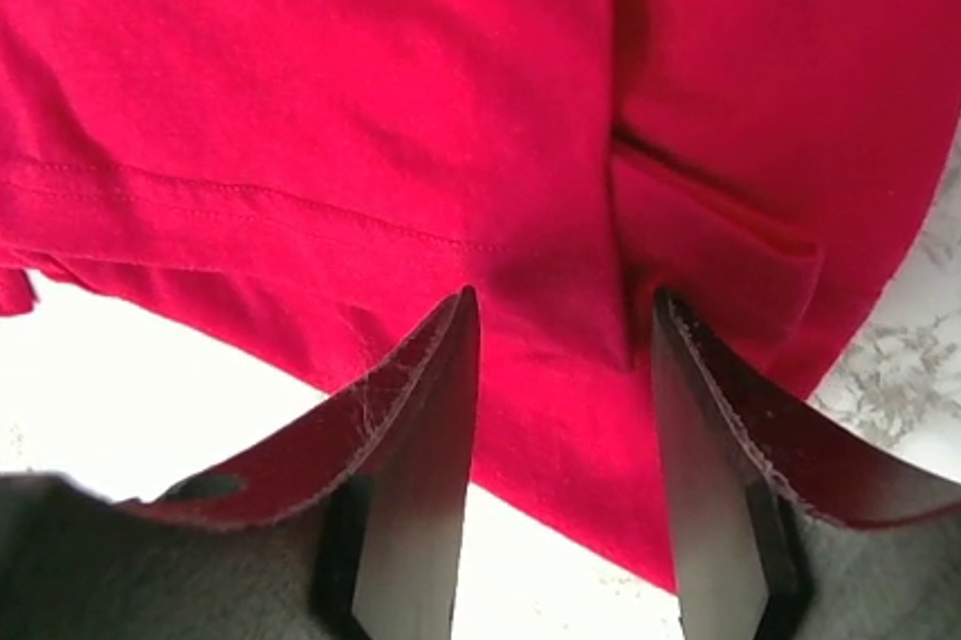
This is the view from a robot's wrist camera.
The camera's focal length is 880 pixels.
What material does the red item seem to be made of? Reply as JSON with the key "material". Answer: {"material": "fabric"}
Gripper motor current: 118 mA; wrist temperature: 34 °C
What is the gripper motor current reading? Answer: 118 mA
Compute the lateral displacement of the hem @ x=535, y=281 from the center of the fingertips. In centimetres, please. Leave out the unit. Positive means left. Answer: +0.5
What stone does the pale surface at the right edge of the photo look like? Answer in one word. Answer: Marble
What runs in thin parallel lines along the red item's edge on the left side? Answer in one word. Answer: Stitching
